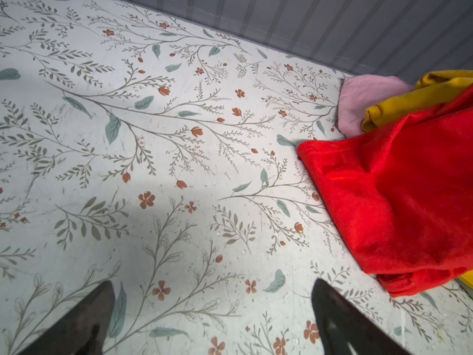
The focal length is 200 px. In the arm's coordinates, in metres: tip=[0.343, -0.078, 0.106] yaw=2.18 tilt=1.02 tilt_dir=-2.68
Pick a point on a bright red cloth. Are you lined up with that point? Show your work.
Bright red cloth: at (406, 180)
Going straight down, the gripper lands at: (184, 298)
Error right in the picture ~ 0.252 m
Error up in the picture ~ 0.113 m
Picture right, in the arm's axes = (cos(yaw), sin(yaw)) = (cos(2.18), sin(2.18)) = (-0.572, 0.820)
Picture up, in the arm's axes = (-sin(yaw), cos(yaw)) = (-0.820, -0.572)
Move = error right * picture right + error up * picture up = 0.252 * (-0.572, 0.820) + 0.113 * (-0.820, -0.572) = (-0.237, 0.142) m
Goal = tip + move = (0.343, -0.078) + (-0.237, 0.142) = (0.106, 0.064) m
Distance to move = sqrt((-0.237)**2 + 0.142**2) = 0.276 m
Lined up (within 0.02 m)? 0.276 >= 0.02, so no
